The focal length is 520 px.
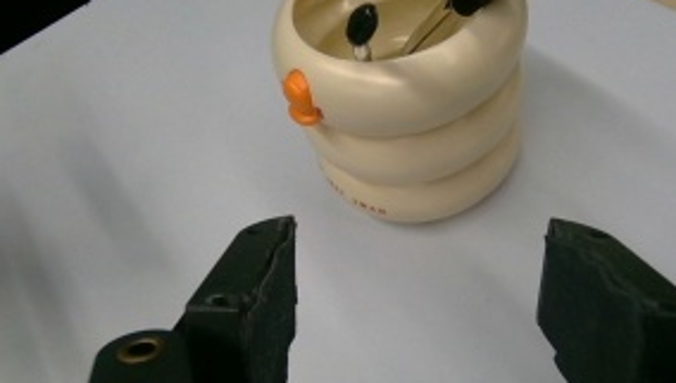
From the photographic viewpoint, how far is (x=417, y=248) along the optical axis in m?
0.248

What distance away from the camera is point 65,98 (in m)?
0.389

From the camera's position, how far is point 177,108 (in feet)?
1.151

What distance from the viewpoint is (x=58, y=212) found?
0.326 meters

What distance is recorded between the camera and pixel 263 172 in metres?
0.301

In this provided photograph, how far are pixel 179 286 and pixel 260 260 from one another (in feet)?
0.671

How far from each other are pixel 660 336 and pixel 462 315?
16.3 cm

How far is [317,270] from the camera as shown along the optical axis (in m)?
0.256

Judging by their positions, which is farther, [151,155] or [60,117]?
[60,117]

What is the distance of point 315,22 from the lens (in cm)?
23.0

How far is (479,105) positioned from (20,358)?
262 millimetres

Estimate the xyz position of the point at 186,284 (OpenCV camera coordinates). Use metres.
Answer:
(-0.078, 0.049, 0.272)

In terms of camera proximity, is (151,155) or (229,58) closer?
(151,155)

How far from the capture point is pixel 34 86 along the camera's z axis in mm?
407

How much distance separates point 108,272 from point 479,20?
0.232 meters

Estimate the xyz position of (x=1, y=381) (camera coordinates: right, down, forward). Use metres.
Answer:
(-0.172, 0.098, 0.270)

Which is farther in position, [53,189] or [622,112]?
[53,189]
